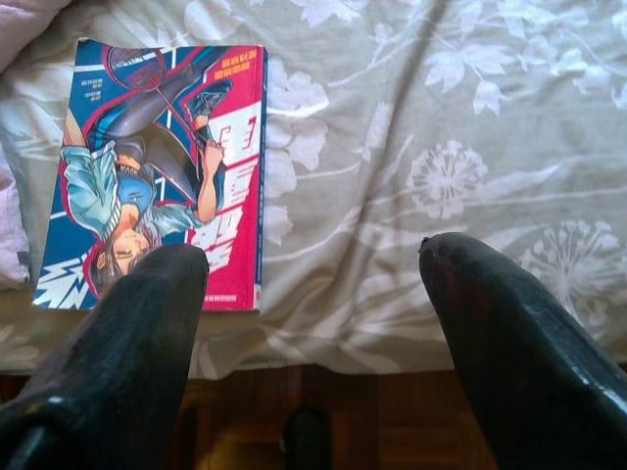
lens-to-book at <162, 166> distance (centimeters) = 30.1
point-to-point distance the book at <162, 166>–the spot at <387, 85> (centimeters) = 18.9
distance between the spot at <196, 190> and the spot at <351, 32> (centimeters) = 18.4
the spot at <87, 27> ↔ the spot at <165, 76> distance (centimeters) = 8.9
camera depth of the spot at <351, 32> (centimeters) = 32.7
the spot at <196, 190> distance from lens (centimeters) = 29.6
